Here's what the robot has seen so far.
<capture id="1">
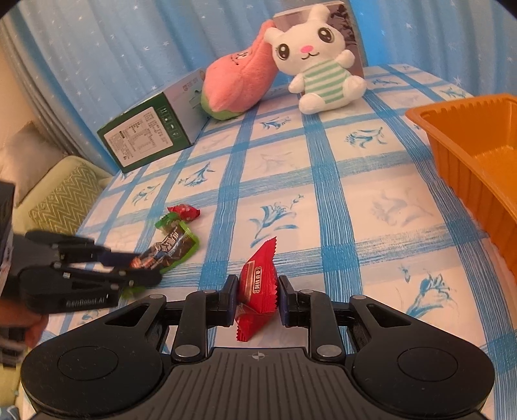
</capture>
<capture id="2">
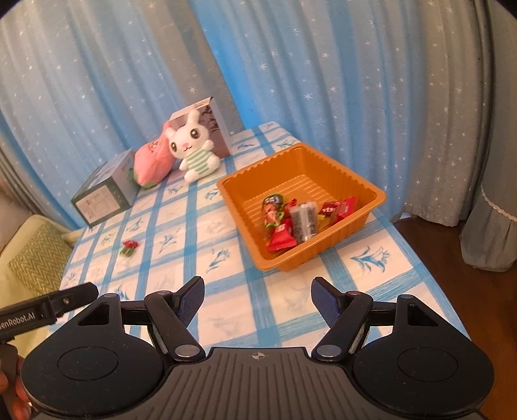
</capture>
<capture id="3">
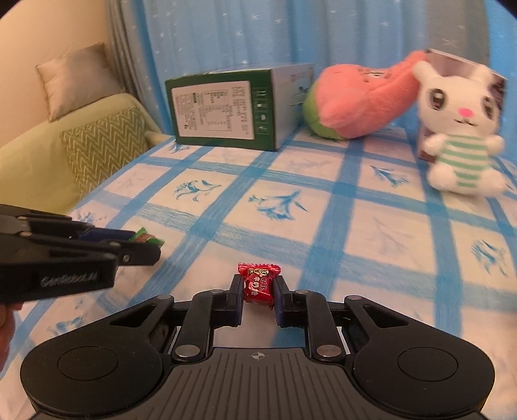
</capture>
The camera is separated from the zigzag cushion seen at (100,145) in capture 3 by 0.836 m.
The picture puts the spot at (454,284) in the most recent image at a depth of 0.154 m.
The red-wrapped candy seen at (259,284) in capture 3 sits 0.137 m from the camera.
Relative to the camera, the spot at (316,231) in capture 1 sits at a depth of 0.212 m.
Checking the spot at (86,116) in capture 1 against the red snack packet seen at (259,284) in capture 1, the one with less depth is the red snack packet seen at (259,284) in capture 1.
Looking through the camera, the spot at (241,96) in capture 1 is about 0.424 m away.
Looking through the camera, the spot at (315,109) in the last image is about 0.340 m away.
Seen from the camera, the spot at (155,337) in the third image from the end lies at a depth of 0.071 m.
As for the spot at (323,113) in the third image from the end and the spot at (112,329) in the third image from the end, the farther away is the spot at (323,113) in the third image from the end.
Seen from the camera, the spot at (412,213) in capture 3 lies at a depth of 0.226 m.
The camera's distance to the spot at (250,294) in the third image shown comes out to 0.133 m.
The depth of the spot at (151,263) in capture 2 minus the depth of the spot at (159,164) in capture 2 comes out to -0.234 m.
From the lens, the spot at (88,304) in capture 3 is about 0.177 m away.
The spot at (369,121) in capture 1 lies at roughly 0.299 m from the camera.
